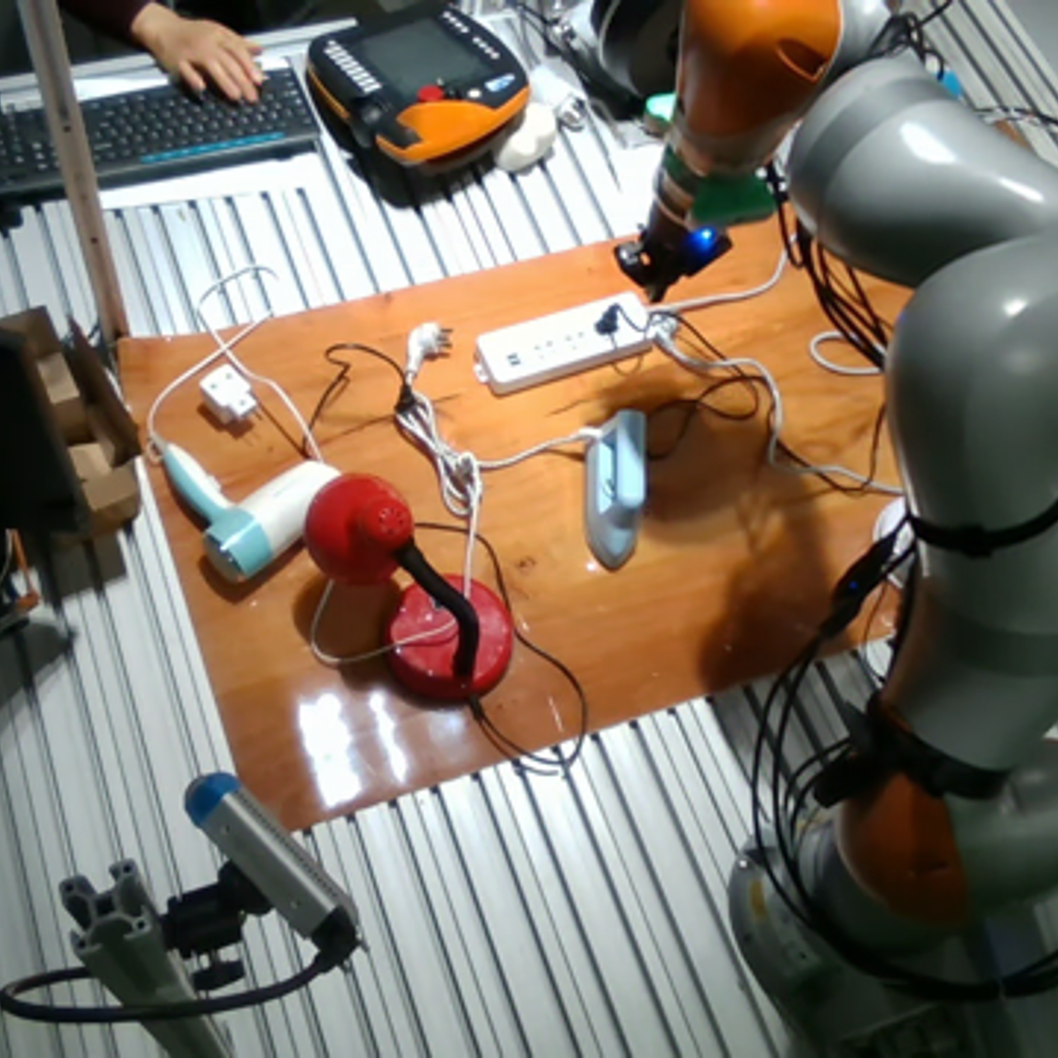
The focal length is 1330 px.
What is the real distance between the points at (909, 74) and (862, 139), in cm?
6.8
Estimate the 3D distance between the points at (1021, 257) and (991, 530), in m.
0.169
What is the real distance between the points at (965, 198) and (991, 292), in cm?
12.8
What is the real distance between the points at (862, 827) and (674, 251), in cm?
61.4
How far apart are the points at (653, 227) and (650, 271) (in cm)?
7.9
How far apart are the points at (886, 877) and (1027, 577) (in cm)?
25.0
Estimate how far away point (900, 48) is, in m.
1.025
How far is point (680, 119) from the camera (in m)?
1.162
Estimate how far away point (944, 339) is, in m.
0.798
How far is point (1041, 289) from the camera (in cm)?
78.8
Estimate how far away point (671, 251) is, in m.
1.326
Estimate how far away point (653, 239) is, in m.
1.313
